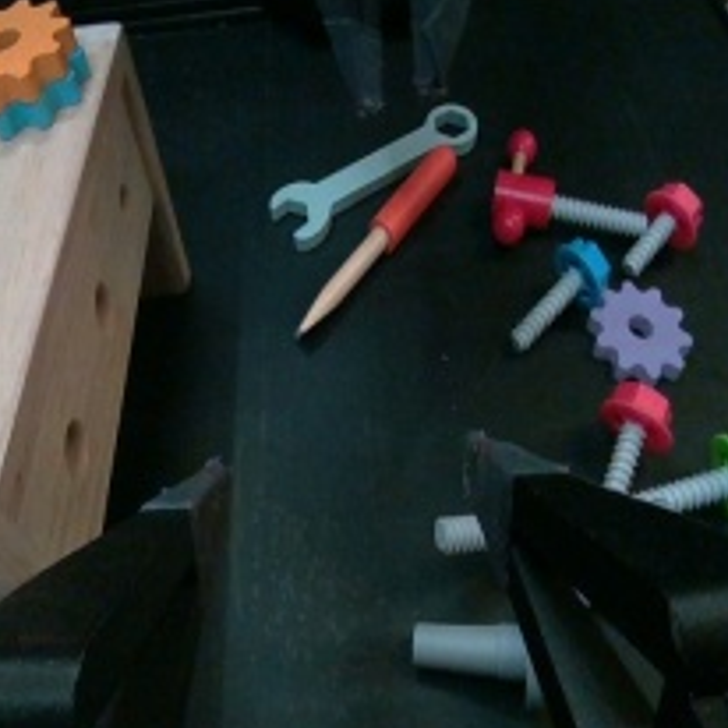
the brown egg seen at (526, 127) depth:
Not in the image
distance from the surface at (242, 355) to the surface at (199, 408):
3.1 cm
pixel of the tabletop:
(309, 535)
